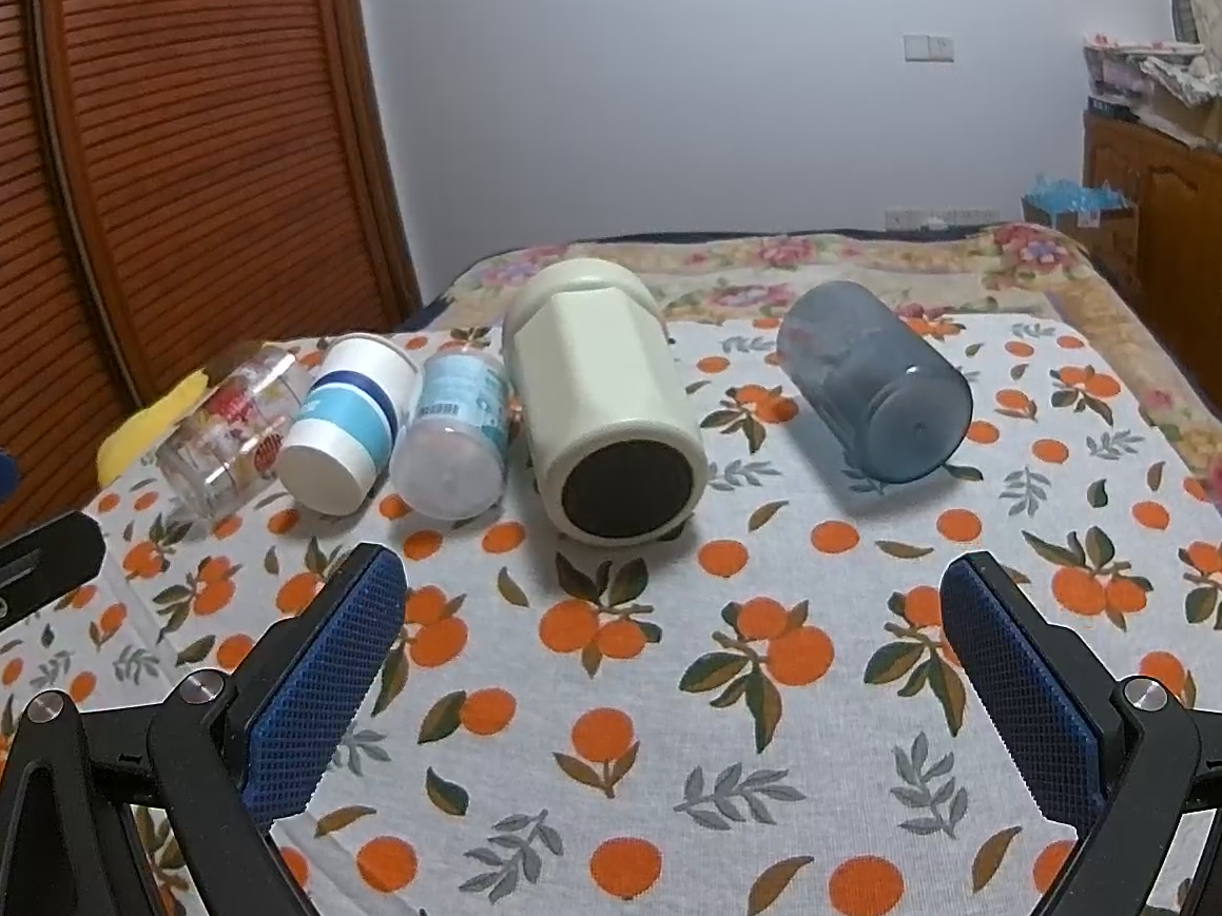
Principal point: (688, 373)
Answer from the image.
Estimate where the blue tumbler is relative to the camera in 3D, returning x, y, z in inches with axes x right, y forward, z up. (3.8, 10.5, -0.8)
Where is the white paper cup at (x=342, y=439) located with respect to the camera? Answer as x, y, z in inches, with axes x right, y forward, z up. (-6.5, 11.5, -1.4)
